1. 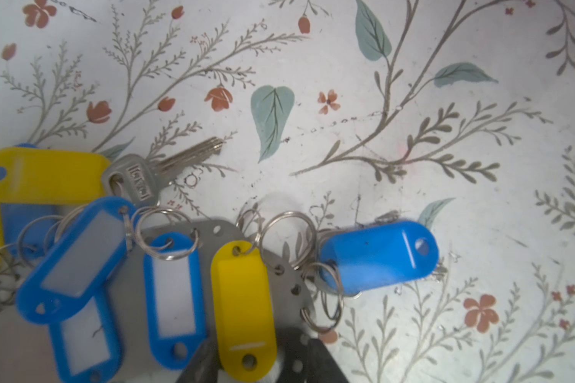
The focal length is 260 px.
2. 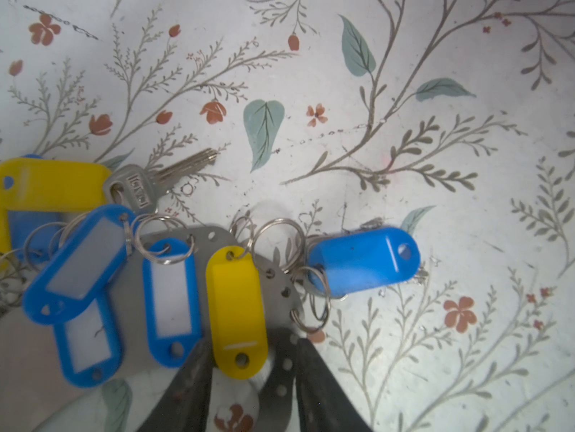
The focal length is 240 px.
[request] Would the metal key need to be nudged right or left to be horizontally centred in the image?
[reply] right
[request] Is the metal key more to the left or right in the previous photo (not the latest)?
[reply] left
